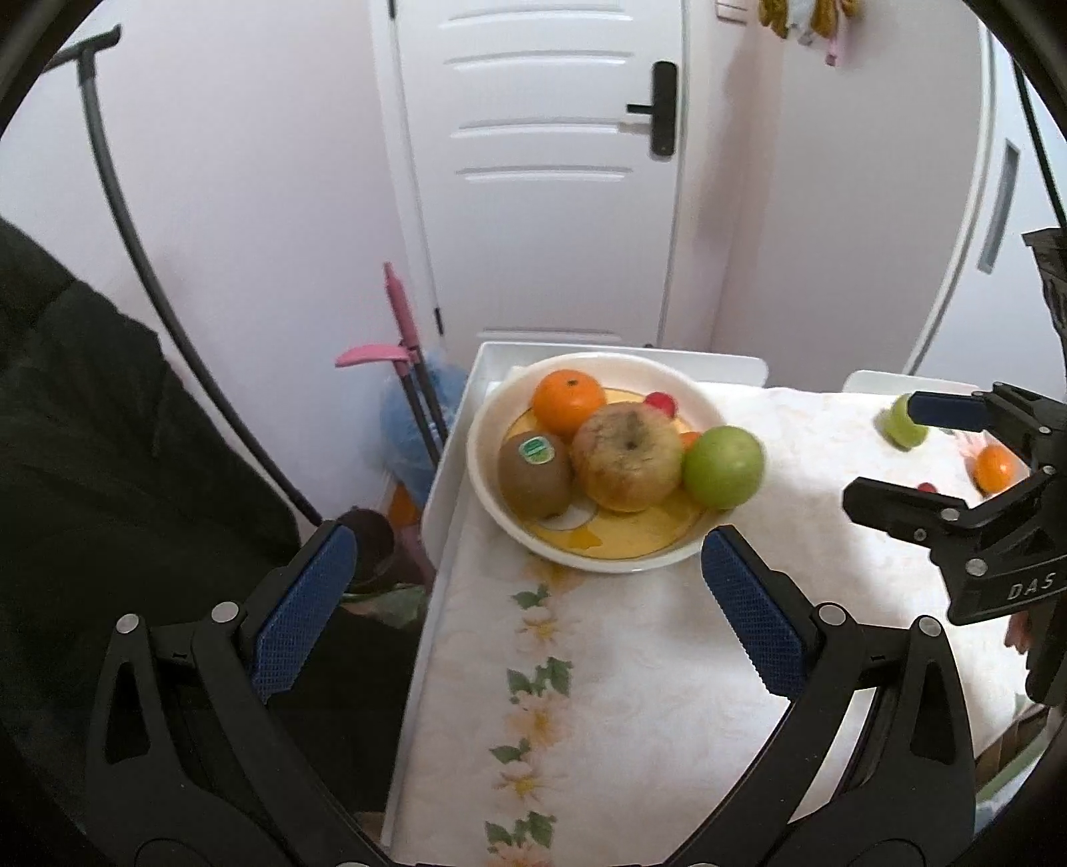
### Quick check: width of the kiwi located at [535, 473]?
A) 0.171 m
B) 0.048 m
C) 0.090 m
D) 0.323 m
B) 0.048 m

### Which is further off, the green apple located at [724, 461] or the tangerine located at [568, 395]?
A) the green apple
B) the tangerine
B) the tangerine

### Give me the depth of the kiwi located at [535, 473].
A) 0.253 m
B) 0.815 m
C) 1.461 m
D) 0.454 m
A) 0.253 m

